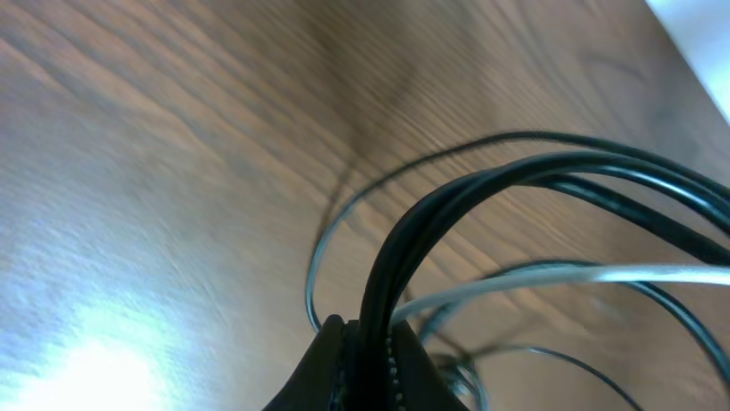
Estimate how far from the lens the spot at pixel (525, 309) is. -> 351 millimeters
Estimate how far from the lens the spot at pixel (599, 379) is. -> 422 millimeters
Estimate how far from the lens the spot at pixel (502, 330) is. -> 341 millimeters
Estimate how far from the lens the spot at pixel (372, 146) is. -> 261 millimeters
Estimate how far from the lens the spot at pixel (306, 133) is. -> 240 millimeters
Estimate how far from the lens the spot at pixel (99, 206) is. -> 195 millimeters
